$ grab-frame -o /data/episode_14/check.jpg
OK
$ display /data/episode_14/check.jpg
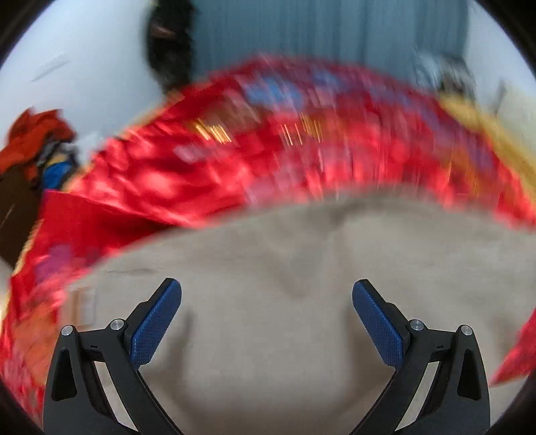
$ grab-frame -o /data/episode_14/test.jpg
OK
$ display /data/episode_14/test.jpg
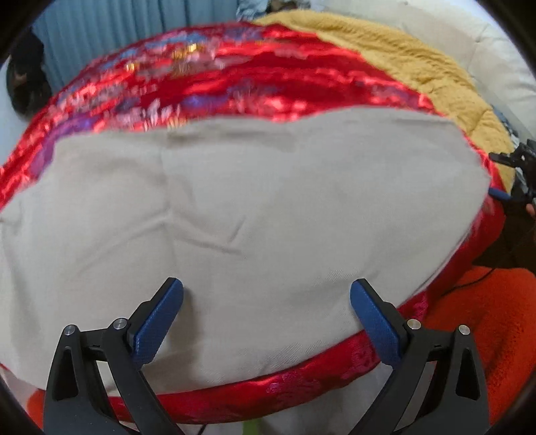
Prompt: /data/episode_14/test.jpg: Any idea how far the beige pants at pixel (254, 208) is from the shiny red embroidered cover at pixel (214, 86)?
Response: 23.2 centimeters.

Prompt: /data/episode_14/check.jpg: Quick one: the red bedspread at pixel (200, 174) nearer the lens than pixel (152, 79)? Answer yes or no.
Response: Yes.

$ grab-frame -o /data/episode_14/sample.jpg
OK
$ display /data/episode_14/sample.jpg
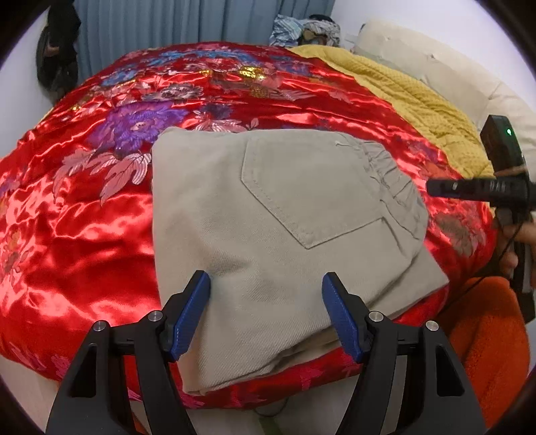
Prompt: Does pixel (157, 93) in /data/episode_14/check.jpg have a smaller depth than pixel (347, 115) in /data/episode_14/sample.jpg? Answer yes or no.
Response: No.

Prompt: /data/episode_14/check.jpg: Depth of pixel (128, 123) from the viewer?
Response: 144.0 centimeters.

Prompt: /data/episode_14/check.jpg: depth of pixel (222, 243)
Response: 16.5 centimeters.

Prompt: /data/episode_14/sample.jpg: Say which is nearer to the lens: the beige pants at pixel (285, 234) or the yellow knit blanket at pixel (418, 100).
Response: The beige pants.

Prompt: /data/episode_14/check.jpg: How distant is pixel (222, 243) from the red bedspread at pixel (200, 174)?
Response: 9.5 centimeters.

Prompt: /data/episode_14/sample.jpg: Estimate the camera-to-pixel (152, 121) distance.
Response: 26.7 centimeters.

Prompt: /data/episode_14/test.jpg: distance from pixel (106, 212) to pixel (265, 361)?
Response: 13.7 centimeters.

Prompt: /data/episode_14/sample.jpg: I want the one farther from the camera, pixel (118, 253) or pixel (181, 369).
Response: Pixel (118, 253).

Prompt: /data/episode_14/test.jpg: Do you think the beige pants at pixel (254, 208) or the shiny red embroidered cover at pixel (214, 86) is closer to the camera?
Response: The beige pants.

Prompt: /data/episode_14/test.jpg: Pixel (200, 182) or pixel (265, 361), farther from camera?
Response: Pixel (200, 182).

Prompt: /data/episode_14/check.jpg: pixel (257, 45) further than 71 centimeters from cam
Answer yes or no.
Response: Yes.

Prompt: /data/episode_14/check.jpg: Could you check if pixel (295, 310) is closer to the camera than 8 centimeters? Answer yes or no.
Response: No.

